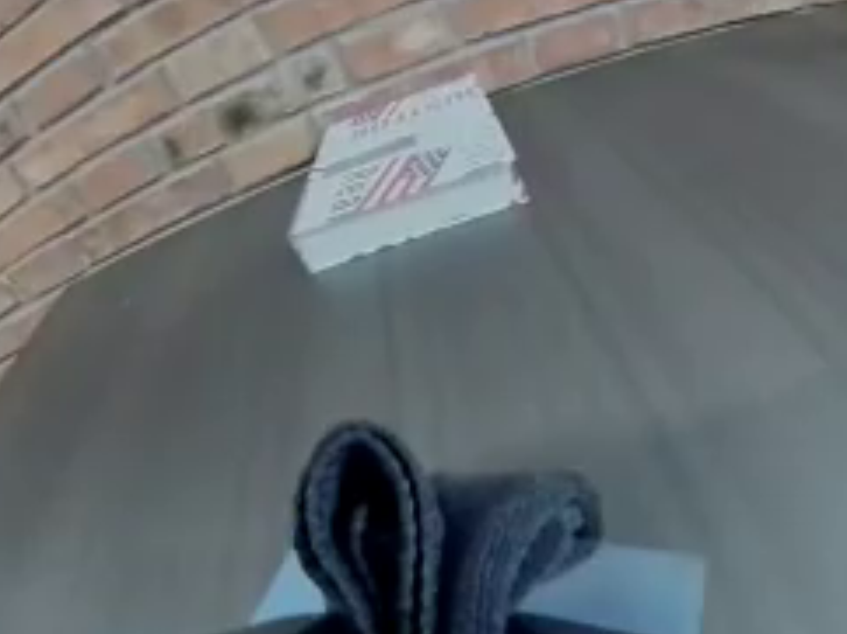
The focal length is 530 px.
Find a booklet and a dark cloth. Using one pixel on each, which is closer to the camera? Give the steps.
Booklet: pixel (407, 166), depth ≈ 38.4 cm
Dark cloth: pixel (432, 523), depth ≈ 9.6 cm
Depths: 9.6 < 38.4
Closer: dark cloth
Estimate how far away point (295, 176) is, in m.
0.574
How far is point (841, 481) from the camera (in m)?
0.152
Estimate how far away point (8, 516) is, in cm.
31.3
